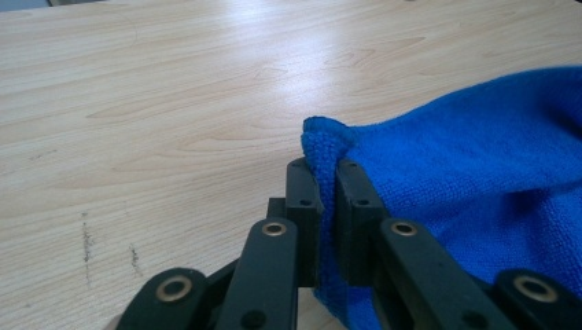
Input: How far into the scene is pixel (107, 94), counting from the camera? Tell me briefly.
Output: In this image, the depth of pixel (107, 94) is roughly 0.223m.
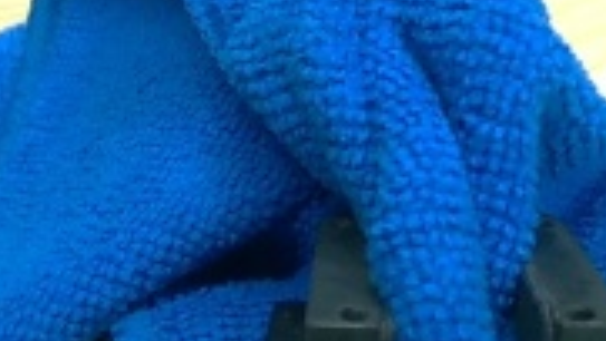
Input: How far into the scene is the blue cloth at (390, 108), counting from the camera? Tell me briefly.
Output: In this image, the depth of the blue cloth at (390, 108) is roughly 0.088m.
